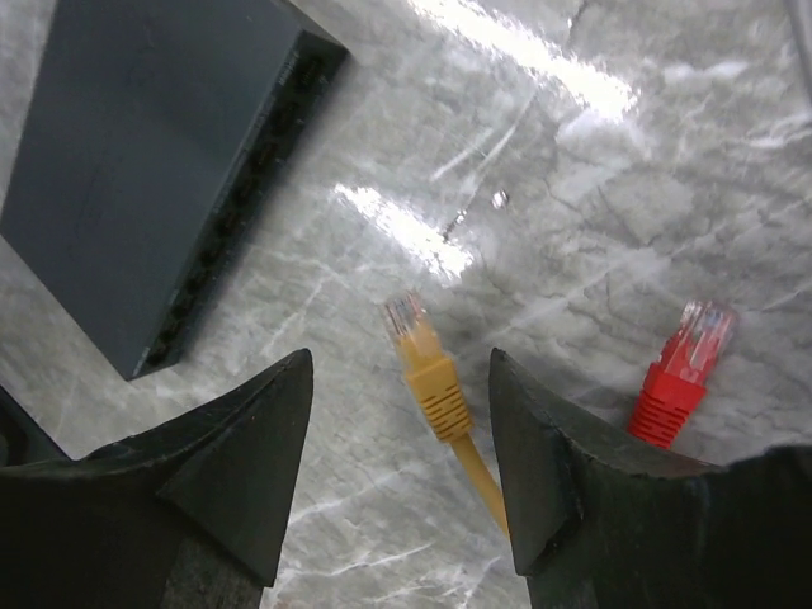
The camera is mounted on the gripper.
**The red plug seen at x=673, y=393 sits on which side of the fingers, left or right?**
right

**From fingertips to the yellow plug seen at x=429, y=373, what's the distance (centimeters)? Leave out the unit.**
1.7

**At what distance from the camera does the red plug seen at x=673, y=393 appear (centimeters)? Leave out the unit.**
13.3

